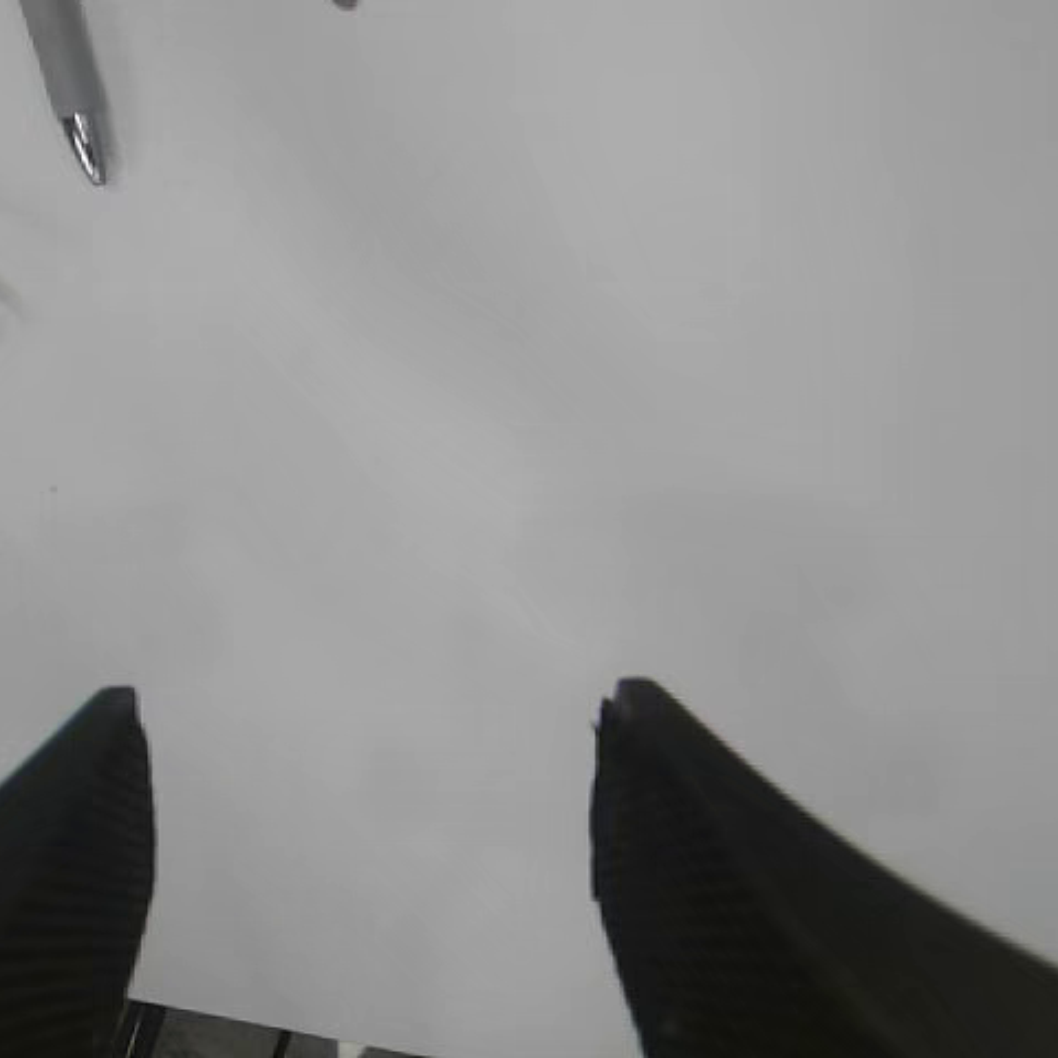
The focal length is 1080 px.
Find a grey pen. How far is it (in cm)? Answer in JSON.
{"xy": [49, 38], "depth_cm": 24.7}
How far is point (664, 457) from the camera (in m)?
0.287
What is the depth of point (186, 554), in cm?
28.9
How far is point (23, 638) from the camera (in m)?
0.294
